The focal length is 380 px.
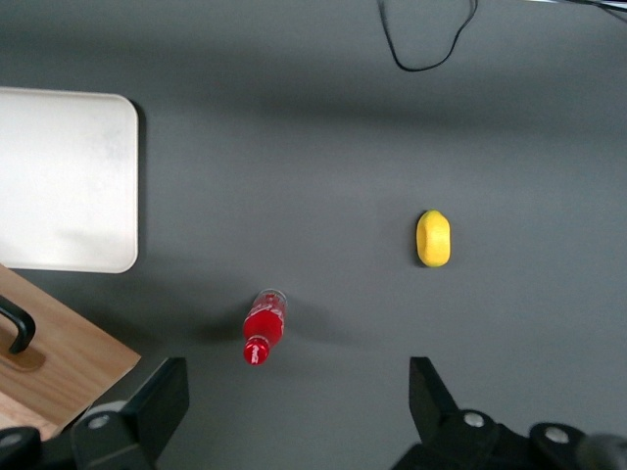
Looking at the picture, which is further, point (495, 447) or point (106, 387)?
point (106, 387)

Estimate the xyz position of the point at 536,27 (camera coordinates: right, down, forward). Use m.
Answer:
(0.335, -0.319, 0.574)

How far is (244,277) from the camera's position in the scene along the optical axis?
0.602m

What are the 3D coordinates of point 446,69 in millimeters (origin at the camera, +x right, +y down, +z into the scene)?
(197, -256, 576)

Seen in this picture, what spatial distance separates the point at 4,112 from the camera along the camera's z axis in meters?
0.562

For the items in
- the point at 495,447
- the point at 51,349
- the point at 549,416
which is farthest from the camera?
the point at 549,416

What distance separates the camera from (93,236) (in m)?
0.587

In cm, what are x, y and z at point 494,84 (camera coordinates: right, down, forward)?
(27.3, -23.4, 58.1)

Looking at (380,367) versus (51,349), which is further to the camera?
(380,367)

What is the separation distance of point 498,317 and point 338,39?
20.16 inches

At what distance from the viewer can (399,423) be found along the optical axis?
639mm

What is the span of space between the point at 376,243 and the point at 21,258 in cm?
56.0

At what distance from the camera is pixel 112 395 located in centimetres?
61.8

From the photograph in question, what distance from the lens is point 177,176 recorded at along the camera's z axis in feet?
1.907

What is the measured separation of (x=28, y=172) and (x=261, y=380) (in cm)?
48.7

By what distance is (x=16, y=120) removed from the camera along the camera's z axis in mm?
564

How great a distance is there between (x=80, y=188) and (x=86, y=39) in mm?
221

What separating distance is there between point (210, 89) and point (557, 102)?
1.772ft

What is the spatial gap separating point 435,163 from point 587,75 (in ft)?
0.896

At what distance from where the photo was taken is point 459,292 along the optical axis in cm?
61.6

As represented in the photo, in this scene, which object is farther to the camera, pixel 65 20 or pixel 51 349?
pixel 65 20

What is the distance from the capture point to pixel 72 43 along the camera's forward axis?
554 millimetres

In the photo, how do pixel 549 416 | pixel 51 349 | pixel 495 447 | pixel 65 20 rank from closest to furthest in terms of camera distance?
pixel 495 447 → pixel 51 349 → pixel 65 20 → pixel 549 416
